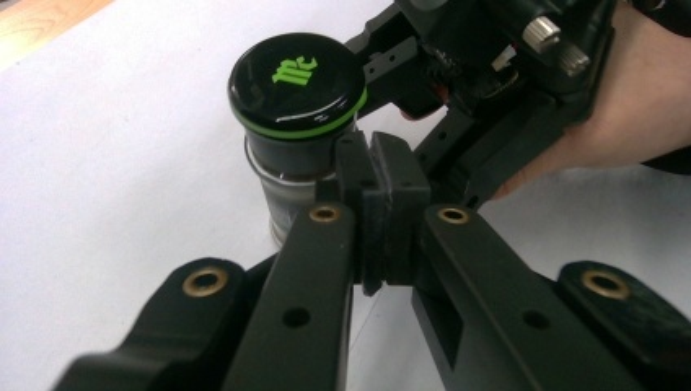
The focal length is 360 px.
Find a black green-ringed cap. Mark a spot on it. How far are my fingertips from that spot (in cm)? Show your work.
Where the fingertips would meet: pixel (361, 180), depth: about 10.8 cm
Black green-ringed cap: pixel (295, 83), depth: about 10.4 cm
Forward = object depth - fingertip depth = 10.4 - 10.8 = -0.4 cm
Right of the fingertips: about -1.9 cm
Down from the fingertips: about -2.8 cm
Total distance = sqrt(forward^2 + right^2 + down^2) = sqrt((-0.4)^2 + (-1.9)^2 + (-2.8)^2) = 3.4 cm
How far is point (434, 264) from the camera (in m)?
0.076
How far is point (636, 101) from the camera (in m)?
0.127
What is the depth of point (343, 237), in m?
0.073
